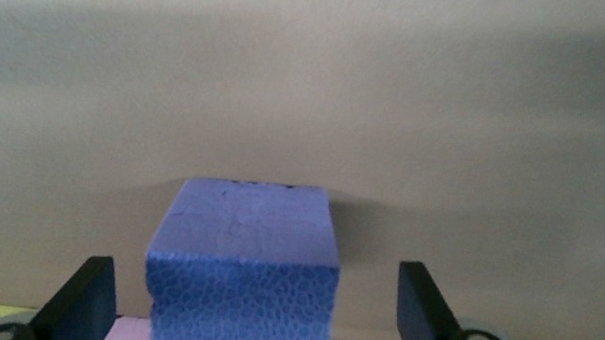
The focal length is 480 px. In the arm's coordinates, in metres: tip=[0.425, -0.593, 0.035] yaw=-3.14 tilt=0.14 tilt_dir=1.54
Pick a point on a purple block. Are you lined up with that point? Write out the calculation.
Purple block: at (243, 278)
Spot straight below the gripper: (257, 286)
Gap right in the image ~ -0.003 m
Gap up in the image ~ 0.014 m
Image right, in the arm's axes = (cos(yaw), sin(yaw)) = (cos(-3.14), sin(-3.14)) = (-1.000, -0.002)
Image up, in the arm's axes = (-sin(yaw), cos(yaw)) = (0.002, -1.000)
Move = gap right * image right + gap up * image up = -0.003 * (-1.000, -0.002) + 0.014 * (0.002, -1.000) = (0.003, -0.014) m
Goal = tip + move = (0.425, -0.593) + (0.003, -0.014) = (0.428, -0.607) m
Length of the move = sqrt(0.003**2 + (-0.014)**2) = 0.014 m
Lined up (within 0.02 m)? 0.014 < 0.02, so yes
